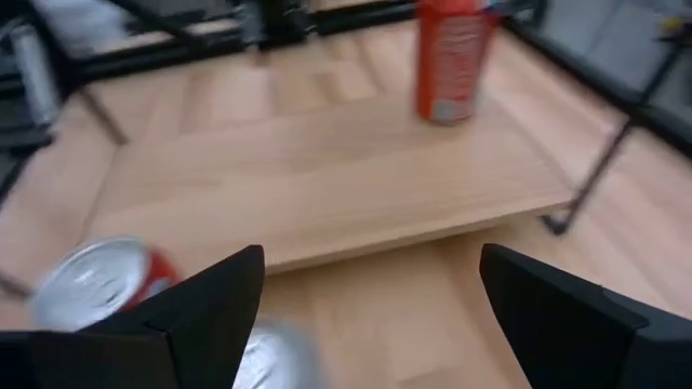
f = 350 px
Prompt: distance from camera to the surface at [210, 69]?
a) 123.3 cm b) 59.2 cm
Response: b)

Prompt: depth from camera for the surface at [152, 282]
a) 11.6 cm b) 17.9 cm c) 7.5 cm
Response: b)

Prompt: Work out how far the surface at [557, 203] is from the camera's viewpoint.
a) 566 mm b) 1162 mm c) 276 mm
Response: c)

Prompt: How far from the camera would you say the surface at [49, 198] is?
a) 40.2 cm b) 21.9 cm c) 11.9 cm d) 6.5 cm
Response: a)

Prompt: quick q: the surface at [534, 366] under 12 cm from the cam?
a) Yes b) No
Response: a)

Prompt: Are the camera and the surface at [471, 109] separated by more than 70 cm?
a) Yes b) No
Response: b)

